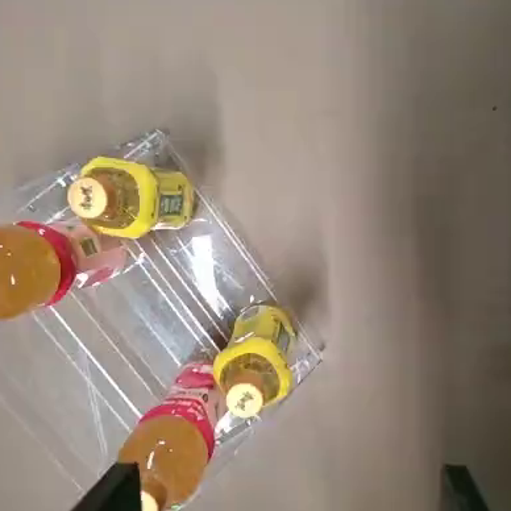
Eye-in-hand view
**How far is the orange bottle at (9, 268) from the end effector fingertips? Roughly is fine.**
About 11 in.

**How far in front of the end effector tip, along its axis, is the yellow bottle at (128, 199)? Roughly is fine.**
Around 10 in to go.

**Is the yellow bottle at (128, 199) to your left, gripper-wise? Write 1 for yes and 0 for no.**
1

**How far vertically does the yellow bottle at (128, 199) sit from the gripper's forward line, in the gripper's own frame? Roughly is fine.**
Roughly 4 in up.

